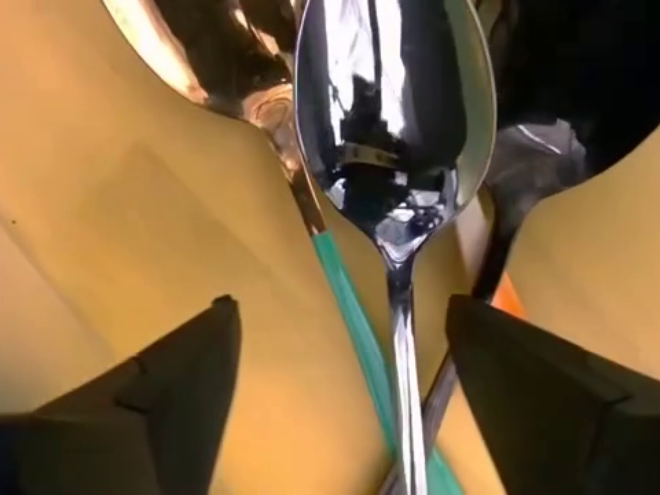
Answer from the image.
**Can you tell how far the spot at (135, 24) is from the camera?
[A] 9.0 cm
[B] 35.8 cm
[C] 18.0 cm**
[A] 9.0 cm

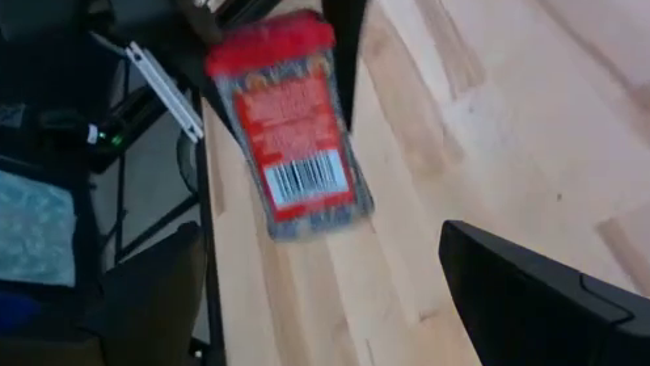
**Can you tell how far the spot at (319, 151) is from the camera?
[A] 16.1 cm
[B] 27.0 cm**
[A] 16.1 cm

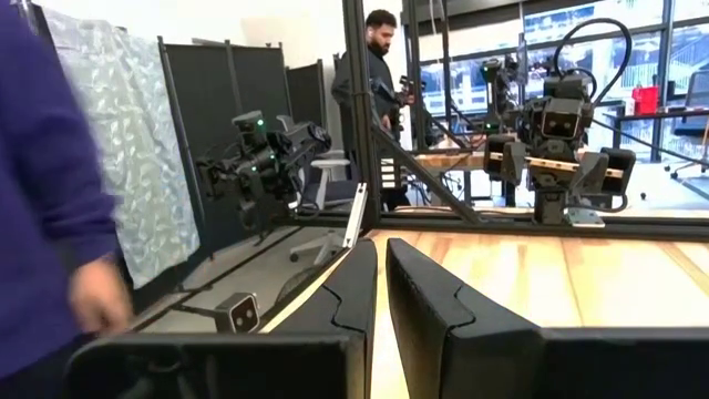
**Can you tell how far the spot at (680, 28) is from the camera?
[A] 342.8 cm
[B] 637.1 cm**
[A] 342.8 cm

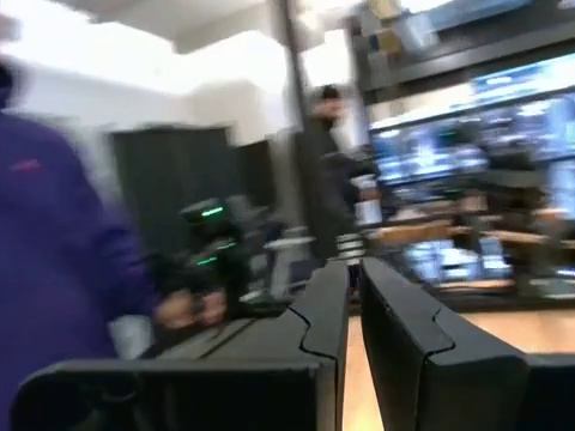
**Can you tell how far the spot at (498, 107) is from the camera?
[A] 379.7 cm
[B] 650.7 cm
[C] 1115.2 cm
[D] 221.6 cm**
[A] 379.7 cm

